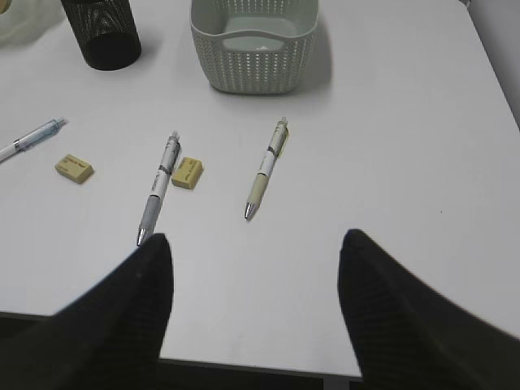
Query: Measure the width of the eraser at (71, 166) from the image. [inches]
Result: Around 0.9 in across.
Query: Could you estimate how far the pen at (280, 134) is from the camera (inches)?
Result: 17.6 in from the camera.
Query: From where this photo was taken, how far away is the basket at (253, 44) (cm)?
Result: Close to 46.5 cm.
